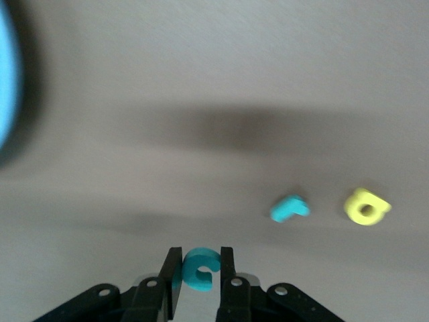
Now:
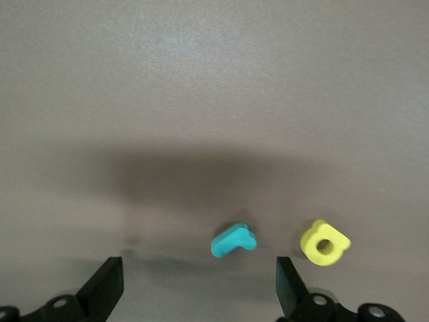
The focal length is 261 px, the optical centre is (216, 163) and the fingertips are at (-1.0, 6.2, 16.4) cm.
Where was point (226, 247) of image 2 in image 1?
[284, 214]
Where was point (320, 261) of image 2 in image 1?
[362, 222]
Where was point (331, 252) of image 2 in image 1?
[372, 214]
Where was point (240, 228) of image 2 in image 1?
[293, 199]
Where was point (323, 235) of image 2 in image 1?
[364, 201]
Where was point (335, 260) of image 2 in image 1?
[376, 220]
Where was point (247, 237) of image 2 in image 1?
[299, 206]
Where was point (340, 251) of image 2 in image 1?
[381, 213]
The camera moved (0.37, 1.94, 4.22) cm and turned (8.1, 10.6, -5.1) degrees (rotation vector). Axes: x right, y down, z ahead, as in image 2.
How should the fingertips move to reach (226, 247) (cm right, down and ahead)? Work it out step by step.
In image 1: (284, 214)
Lens distortion: small
Without the rotation = (284, 214) rotated by (-8.1, -10.6, 5.1) degrees = (229, 255)
Disparity in y = 255 − 247 = 8 px, too small to triangulate
Estimated depth ≈ 15.1 cm
Right of the camera = (x − centre x) × depth / focal length = (226 − 216) × 15.1 / 261 = 0.6 cm
Down from the camera = (y − centre y) × depth / focal length = (247 − 163) × 15.1 / 261 = 4.9 cm
From the fingertips = (right, down, depth) − fingertips = (0.6, 4.9, 15.1) − (-1.0, 6.2, 16.4) = (1.6, -1.3, -1.3) cm
Between the fingers? maybe
